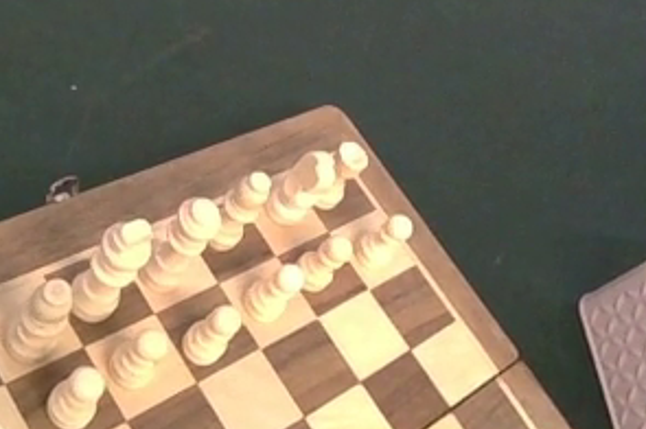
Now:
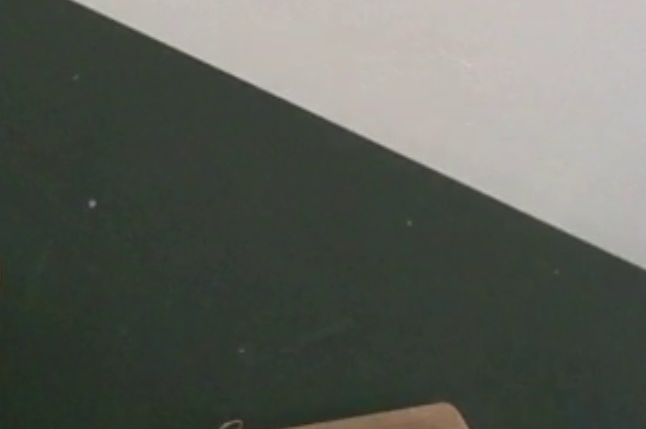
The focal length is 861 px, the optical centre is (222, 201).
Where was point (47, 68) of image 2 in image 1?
out of view
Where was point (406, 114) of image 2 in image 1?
out of view
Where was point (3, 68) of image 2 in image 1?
out of view
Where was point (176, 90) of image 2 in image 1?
out of view
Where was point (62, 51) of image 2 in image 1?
out of view
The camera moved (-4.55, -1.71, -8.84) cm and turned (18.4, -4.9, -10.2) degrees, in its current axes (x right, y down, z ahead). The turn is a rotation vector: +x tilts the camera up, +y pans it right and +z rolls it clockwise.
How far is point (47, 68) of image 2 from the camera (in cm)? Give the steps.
Same point in image 1: out of view, so can't triangulate
Depth ≈ 57.3 cm
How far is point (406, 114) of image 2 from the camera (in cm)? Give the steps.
Same point in image 1: out of view, so can't triangulate
Depth ≈ 70.1 cm
